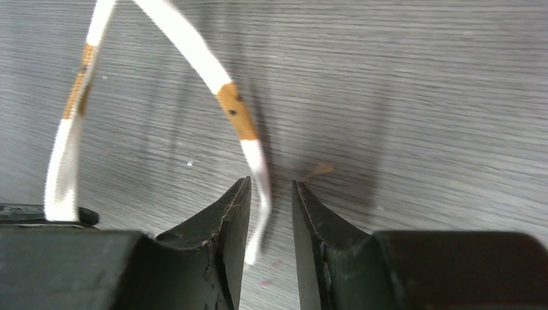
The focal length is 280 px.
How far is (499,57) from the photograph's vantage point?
11.2 centimetres

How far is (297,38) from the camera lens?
14.3cm

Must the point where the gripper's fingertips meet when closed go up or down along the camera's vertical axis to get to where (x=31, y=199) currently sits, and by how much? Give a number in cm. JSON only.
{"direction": "down", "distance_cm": 2.4}

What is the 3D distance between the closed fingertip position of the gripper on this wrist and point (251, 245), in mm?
43

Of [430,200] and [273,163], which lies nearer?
[430,200]

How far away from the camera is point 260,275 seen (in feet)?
0.554

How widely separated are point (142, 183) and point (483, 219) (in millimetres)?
201

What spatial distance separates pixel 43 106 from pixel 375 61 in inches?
10.42

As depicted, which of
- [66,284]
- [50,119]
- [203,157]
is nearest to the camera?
[66,284]

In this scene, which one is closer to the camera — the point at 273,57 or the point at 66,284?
the point at 66,284

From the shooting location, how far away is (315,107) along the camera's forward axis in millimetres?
144

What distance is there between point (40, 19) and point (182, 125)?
164 mm

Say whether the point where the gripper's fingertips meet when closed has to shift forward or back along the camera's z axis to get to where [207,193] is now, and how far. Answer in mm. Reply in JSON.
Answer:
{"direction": "forward", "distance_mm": 28}

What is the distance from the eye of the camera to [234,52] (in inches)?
6.22

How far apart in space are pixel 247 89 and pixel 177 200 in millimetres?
89

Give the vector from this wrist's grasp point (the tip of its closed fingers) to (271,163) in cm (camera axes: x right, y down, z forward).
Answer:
(0.1, -1.2, 0.8)

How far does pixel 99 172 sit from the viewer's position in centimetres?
21.6

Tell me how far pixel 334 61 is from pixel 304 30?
0.076ft

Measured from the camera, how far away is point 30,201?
26.0 centimetres

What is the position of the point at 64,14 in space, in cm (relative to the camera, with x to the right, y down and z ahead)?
(-16.1, -10.8, 21.1)

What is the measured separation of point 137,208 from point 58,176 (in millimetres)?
88

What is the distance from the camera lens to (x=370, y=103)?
133 mm

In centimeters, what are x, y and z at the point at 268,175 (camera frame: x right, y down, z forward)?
(-0.4, 1.1, 15.7)

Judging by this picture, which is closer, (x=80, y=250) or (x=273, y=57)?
(x=80, y=250)

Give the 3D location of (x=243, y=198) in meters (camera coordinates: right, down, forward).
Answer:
(-0.014, 0.018, 0.118)

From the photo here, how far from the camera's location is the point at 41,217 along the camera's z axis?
128mm

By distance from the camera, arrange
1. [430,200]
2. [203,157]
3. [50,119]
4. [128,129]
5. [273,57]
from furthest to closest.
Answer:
[50,119], [128,129], [203,157], [273,57], [430,200]
